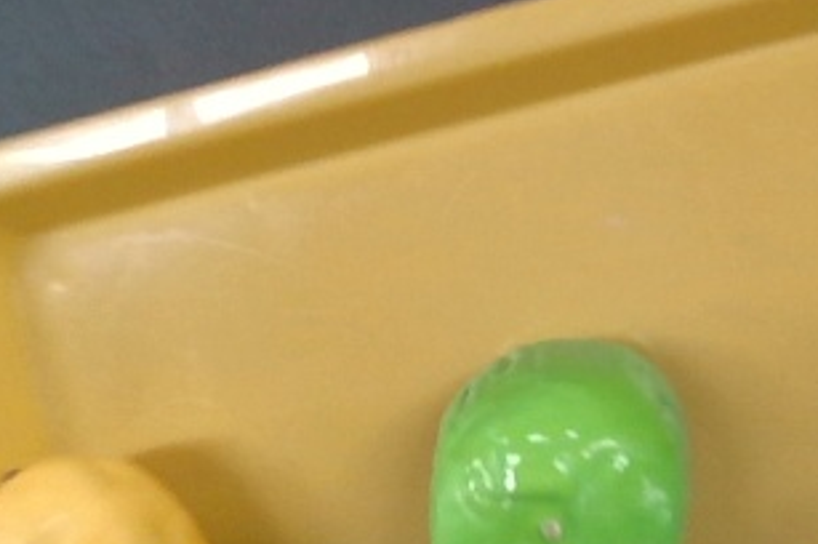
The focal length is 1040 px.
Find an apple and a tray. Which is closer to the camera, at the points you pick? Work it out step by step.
Apple: at (563, 489), depth ≈ 23.0 cm
Tray: at (752, 185), depth ≈ 29.8 cm
Depths: 23.0 < 29.8
Closer to the camera: apple
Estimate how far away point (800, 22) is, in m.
0.291
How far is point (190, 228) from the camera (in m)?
0.308
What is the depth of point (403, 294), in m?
0.305
